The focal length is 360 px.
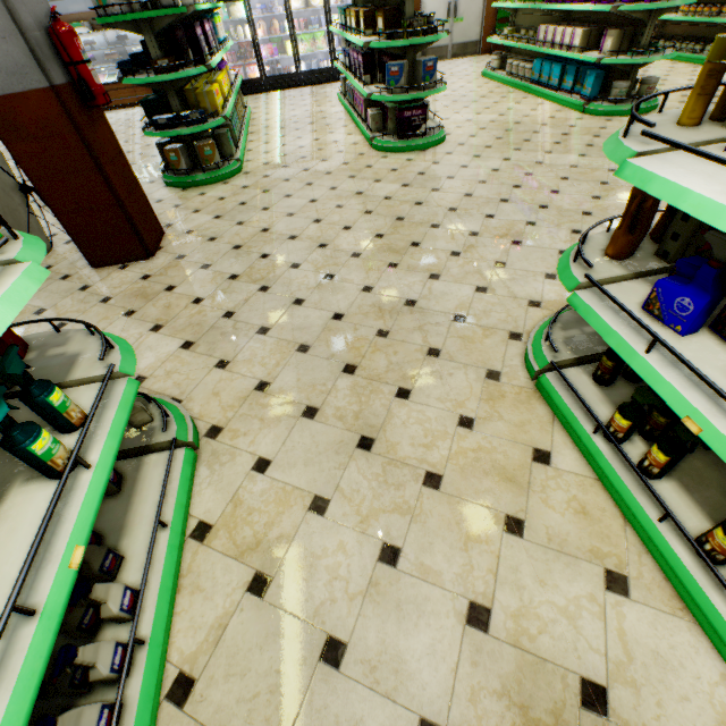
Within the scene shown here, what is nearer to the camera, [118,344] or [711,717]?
[711,717]

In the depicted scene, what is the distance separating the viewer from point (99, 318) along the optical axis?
336 cm

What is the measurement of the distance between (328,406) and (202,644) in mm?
1327

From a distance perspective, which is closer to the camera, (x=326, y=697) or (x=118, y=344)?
(x=326, y=697)

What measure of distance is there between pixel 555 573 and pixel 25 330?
448cm

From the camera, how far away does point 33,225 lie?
4184 millimetres

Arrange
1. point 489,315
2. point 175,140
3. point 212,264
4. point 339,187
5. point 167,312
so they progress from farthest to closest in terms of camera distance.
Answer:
point 175,140 > point 339,187 > point 212,264 > point 167,312 > point 489,315

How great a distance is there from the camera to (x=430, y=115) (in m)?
7.20

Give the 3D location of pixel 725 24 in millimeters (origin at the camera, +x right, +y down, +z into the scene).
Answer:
(7555, -7058, 7566)

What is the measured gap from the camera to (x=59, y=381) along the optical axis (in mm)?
1708

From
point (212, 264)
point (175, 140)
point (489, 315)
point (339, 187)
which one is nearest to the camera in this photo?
point (489, 315)

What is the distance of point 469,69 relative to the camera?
400 inches

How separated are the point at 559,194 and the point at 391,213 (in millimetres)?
1965

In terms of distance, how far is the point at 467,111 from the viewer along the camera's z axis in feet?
23.4

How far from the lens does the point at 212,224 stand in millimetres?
4570

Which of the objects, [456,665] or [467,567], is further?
[467,567]

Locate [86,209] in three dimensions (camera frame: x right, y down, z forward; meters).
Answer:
(-2.75, -1.53, 3.61)

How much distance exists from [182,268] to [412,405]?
9.84ft

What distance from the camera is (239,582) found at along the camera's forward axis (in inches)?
67.6

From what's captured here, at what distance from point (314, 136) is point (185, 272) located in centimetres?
468

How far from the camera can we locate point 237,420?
2.38 meters

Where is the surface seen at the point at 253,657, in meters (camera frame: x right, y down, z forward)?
(-0.46, 1.23, 1.52)

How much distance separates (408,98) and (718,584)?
615 centimetres
